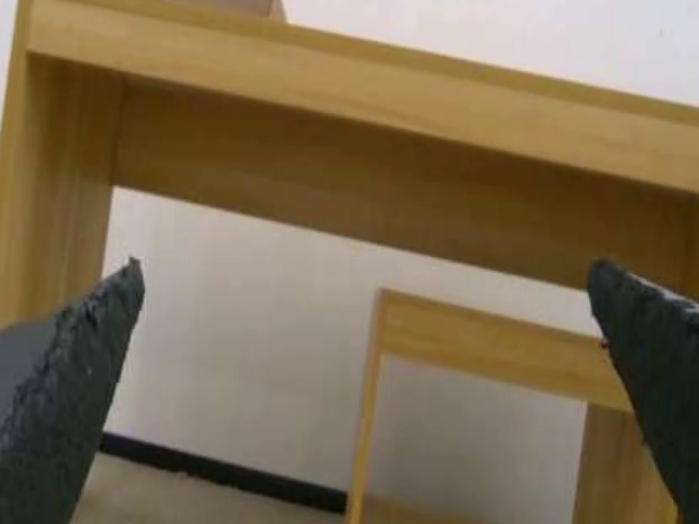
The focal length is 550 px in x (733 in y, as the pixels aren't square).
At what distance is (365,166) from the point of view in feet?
3.856

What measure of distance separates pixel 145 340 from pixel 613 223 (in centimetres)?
119.9

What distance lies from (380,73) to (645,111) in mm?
428

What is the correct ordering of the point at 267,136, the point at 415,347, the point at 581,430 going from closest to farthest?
the point at 415,347, the point at 267,136, the point at 581,430

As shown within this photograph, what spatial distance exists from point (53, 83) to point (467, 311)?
2.685ft

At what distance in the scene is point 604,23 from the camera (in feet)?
4.937

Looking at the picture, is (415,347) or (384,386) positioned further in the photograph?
(384,386)

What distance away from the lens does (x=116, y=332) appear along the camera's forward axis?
4.24 inches

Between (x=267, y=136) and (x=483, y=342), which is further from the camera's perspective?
(x=267, y=136)

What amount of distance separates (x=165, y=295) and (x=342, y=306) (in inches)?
19.75

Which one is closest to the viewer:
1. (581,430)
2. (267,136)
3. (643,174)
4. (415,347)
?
(643,174)

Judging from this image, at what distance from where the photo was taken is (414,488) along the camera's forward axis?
4.810 ft

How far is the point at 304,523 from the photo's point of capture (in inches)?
53.02

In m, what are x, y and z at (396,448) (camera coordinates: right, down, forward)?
(0.126, 0.380, 1.476)

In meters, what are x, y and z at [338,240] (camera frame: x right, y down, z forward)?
(-0.035, -0.046, 1.531)

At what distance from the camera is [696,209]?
3.809 ft

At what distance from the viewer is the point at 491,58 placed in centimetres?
149.9

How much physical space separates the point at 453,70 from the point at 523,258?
0.444m

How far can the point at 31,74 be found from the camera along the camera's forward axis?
89.9 cm

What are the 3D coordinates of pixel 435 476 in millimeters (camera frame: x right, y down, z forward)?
(231, 435, 1469)

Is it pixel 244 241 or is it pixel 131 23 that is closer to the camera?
pixel 131 23

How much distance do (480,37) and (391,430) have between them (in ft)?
2.755

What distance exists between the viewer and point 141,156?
1.209m
